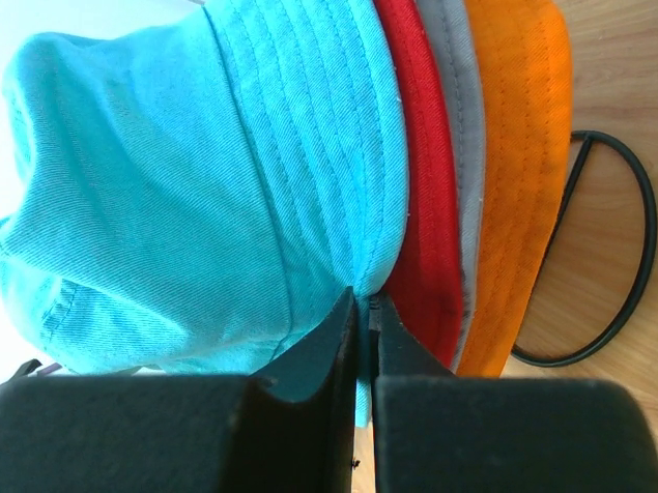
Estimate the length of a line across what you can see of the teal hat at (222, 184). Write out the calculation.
Actual span ≈ 10.9 cm
Opposite edges: (24, 184), (406, 184)
Apparent span = 406 - 24 = 382 px
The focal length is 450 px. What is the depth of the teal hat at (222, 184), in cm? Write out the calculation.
Depth = focal length * actual span / apparent span = 450 * 10.9 / 382 = 12.8 cm
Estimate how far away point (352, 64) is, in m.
0.124
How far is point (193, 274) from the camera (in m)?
0.140
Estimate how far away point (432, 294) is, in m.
0.131
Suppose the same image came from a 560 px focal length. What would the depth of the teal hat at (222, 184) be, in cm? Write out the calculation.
Depth = focal length * actual span / apparent span = 560 * 10.9 / 382 = 16.0 cm
